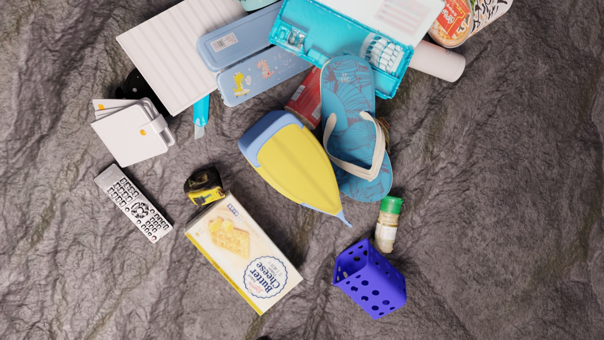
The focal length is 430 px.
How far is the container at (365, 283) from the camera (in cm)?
81.0
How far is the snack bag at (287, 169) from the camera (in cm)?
72.5
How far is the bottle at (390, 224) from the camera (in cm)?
83.6
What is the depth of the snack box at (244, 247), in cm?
77.4
